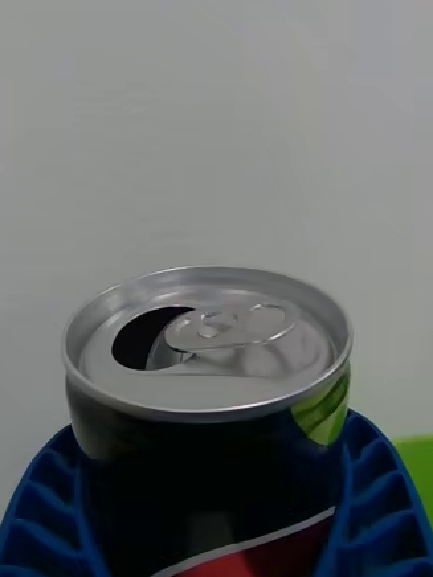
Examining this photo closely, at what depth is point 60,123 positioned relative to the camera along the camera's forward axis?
227 mm

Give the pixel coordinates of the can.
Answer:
(209, 408)

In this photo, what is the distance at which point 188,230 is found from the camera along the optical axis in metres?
0.26

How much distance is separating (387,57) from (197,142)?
13.0cm

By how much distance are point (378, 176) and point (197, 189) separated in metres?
0.12

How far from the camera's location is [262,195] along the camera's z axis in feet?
0.90

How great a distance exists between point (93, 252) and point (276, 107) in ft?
0.39

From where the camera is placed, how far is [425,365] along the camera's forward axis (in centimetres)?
39.3

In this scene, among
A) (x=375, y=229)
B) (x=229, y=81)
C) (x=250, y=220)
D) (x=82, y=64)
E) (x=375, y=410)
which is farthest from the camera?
(x=375, y=410)

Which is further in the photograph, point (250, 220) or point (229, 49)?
point (250, 220)

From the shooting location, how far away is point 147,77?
0.773 ft

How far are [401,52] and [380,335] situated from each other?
7.25 inches

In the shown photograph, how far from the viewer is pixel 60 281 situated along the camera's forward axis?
244 mm

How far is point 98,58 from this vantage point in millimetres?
226

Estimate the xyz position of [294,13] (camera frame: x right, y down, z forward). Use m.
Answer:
(0.039, -0.139, 0.252)

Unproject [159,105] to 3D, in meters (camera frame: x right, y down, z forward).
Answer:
(-0.027, -0.087, 0.241)

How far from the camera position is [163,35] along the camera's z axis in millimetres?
233

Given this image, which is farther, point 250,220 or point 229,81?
point 250,220
